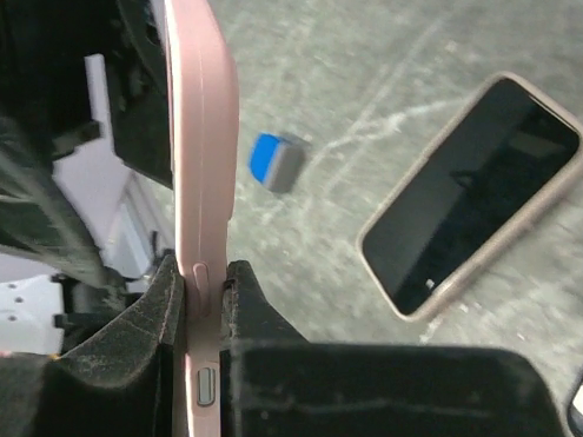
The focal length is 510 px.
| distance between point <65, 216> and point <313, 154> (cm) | 30.1 |
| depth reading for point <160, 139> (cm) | 22.1 |
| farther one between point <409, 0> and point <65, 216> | point <409, 0> |
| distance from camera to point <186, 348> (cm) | 12.2 |
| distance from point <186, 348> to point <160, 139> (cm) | 12.3 |
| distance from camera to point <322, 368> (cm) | 3.4 |
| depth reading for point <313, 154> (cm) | 44.2 |
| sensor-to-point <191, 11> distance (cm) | 10.8 |
